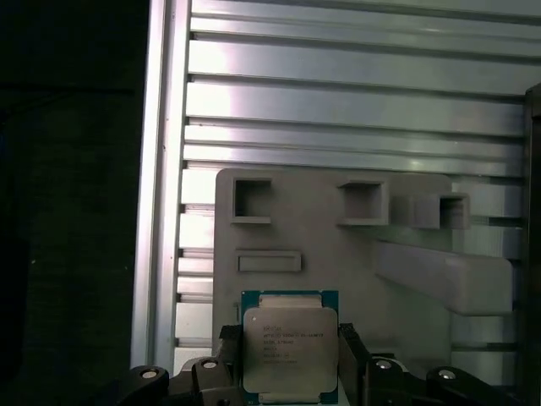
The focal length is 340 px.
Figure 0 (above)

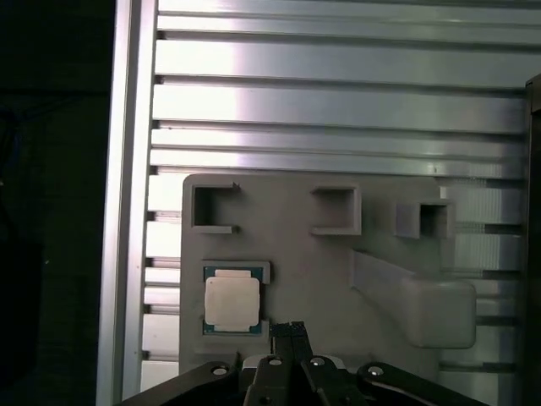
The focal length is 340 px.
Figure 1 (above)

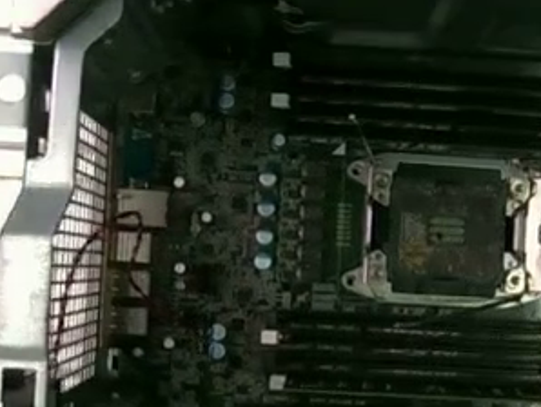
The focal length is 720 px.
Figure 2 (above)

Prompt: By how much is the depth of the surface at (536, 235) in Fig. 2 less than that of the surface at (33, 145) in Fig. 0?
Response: 760 millimeters

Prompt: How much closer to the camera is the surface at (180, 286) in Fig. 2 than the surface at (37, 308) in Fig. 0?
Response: 741 millimeters

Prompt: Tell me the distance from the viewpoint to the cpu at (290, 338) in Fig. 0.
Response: 149 millimeters

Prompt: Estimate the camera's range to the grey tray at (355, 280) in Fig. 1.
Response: 271 millimeters

